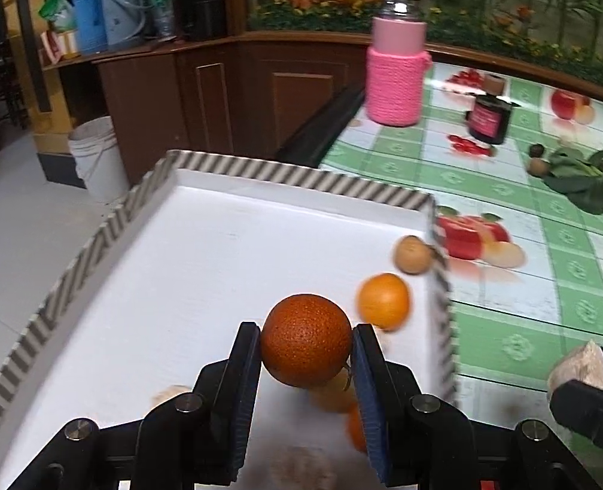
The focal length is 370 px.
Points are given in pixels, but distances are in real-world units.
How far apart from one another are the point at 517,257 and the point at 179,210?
11.30 inches

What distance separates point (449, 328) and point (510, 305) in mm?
90

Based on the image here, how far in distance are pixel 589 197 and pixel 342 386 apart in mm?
376

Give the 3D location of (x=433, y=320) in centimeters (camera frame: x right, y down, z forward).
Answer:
(8.2, 4.7, 21.7)

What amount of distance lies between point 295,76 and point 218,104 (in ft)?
1.093

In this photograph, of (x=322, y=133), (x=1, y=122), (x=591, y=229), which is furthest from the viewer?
(x=1, y=122)

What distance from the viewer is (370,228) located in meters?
0.293

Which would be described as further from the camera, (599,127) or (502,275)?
(599,127)

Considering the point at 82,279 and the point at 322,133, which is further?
the point at 322,133

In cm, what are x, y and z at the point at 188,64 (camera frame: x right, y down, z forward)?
(-42.2, -67.2, 121.8)

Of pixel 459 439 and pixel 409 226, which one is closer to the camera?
pixel 459 439

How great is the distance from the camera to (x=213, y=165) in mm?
298

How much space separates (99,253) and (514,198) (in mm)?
384

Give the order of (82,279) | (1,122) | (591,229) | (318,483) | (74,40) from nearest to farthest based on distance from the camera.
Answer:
(318,483), (82,279), (591,229), (74,40), (1,122)

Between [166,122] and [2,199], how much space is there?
148.1 cm

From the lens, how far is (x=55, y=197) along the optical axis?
1.756 meters

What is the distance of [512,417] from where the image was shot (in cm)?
17.2

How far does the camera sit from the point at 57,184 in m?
1.865

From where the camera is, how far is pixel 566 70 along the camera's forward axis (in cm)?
96.8

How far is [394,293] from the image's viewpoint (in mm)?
208

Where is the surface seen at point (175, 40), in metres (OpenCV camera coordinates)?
(-0.491, -0.794, 1.221)

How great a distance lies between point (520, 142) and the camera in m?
0.458

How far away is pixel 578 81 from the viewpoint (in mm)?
942
